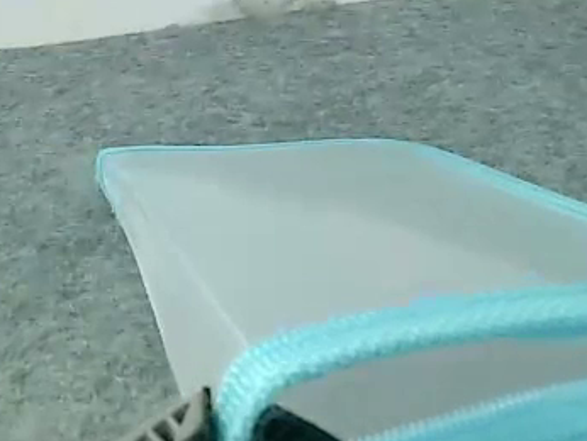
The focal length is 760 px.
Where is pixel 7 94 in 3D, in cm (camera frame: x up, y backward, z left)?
(6.6, -41.0, 15.0)

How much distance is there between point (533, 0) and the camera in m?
0.447

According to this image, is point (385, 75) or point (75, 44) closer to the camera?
point (385, 75)

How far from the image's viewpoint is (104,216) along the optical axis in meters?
0.329

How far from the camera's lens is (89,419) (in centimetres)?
24.7

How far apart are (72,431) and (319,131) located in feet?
0.605

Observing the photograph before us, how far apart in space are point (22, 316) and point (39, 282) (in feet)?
0.058

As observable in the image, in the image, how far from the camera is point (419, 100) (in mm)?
379

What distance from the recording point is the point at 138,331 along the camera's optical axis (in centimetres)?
27.6

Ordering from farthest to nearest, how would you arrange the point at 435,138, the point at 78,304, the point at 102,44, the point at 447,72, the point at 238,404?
the point at 102,44 → the point at 447,72 → the point at 435,138 → the point at 78,304 → the point at 238,404

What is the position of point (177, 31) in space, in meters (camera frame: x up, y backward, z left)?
(0.108, -0.450, 0.067)

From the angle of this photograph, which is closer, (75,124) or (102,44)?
(75,124)

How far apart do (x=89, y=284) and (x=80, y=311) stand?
0.047ft

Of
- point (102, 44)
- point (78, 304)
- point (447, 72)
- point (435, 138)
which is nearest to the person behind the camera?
point (78, 304)

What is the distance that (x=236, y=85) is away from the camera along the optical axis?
401 mm

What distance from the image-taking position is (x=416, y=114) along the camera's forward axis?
0.370m

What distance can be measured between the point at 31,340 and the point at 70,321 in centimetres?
1.5

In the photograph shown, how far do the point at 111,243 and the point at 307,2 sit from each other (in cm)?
21.5

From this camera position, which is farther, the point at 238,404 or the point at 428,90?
the point at 428,90

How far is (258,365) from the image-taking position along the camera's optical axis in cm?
11.6

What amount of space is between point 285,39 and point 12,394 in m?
0.255

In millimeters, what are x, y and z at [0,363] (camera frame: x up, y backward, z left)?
(-51, -268, 103)

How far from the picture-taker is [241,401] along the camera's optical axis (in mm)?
116
